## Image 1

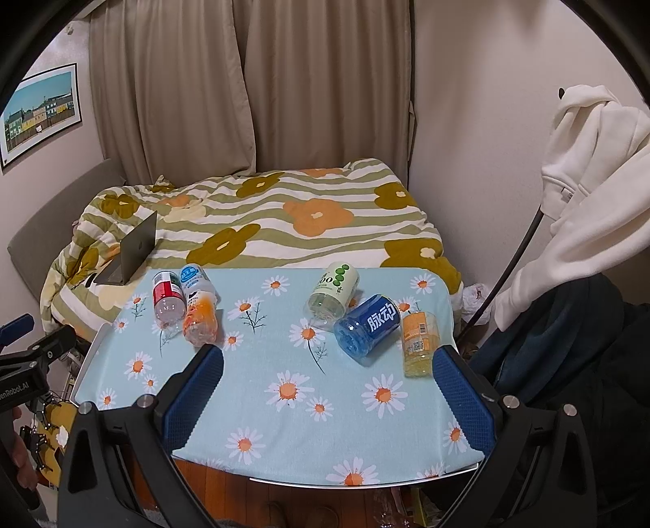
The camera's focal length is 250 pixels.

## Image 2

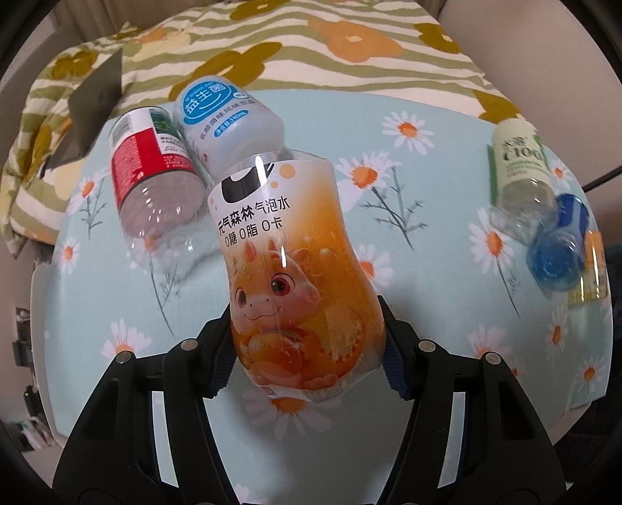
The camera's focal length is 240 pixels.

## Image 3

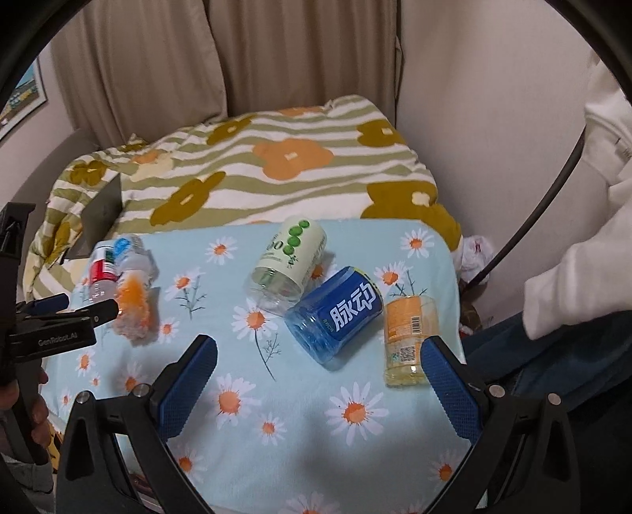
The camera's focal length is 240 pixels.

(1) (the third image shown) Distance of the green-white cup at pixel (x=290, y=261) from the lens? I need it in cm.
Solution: 25.7 centimetres
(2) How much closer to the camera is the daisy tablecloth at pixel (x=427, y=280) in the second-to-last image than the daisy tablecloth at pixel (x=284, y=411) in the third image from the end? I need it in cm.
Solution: 14.8 centimetres
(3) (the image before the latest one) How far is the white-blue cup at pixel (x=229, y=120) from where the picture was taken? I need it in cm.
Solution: 12.4 centimetres
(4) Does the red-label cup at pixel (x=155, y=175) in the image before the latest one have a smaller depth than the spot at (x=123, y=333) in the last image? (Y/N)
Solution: Y
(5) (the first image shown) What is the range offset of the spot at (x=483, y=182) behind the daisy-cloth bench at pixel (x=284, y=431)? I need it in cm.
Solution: 43.1 centimetres
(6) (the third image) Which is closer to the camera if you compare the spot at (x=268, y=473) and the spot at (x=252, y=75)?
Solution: the spot at (x=268, y=473)
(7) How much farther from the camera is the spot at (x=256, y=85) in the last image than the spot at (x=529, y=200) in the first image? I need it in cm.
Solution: 58.8 centimetres
